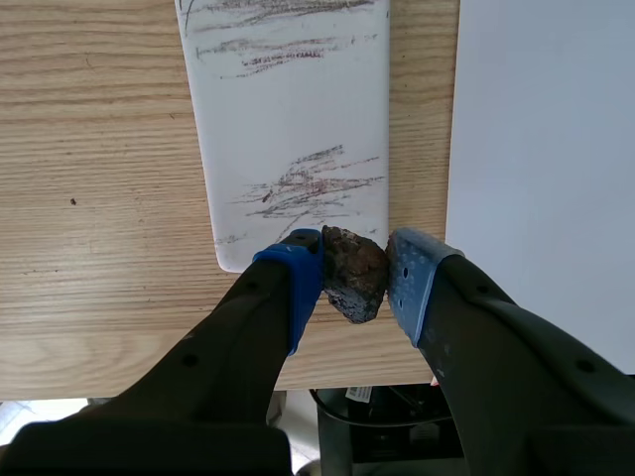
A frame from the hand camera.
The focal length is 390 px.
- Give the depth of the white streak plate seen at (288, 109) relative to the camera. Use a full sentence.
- The range from the camera to the white streak plate seen at (288, 109) is 11.8 cm.
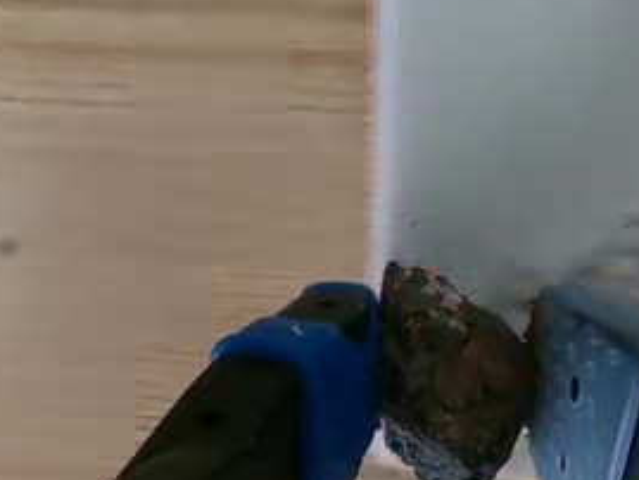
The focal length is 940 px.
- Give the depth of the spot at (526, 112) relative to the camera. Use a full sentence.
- The range from the camera to the spot at (526, 112) is 10.6 cm.
